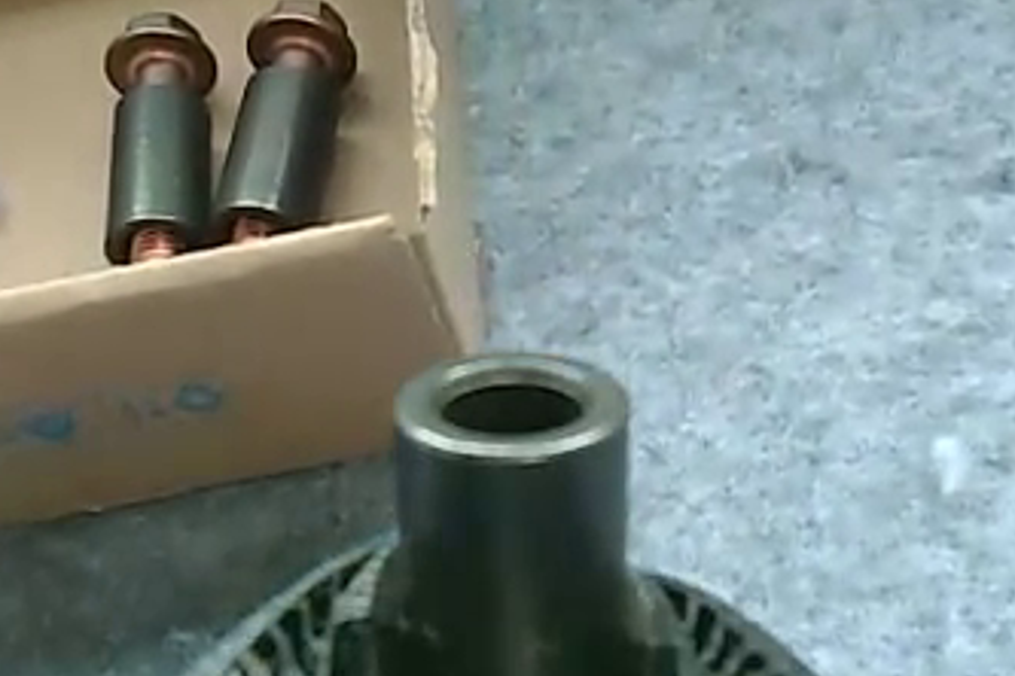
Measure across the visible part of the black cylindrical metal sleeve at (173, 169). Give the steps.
Physical size ≈ 1.7 cm
Opposite edges: (111, 169), (208, 169)
Size in the image = 208 - 111 = 97 px
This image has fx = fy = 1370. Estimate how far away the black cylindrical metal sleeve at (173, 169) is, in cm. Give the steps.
Distance = focal length × physical size / size in the image = 1370 × 1.7 / 97 = 24.0 cm
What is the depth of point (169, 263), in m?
0.180
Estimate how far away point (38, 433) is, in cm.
20.3
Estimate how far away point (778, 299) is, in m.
0.226
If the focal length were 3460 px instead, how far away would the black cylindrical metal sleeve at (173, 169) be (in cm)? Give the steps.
Distance = focal length × physical size / size in the image = 3460 × 1.7 / 97 = 60.6 cm
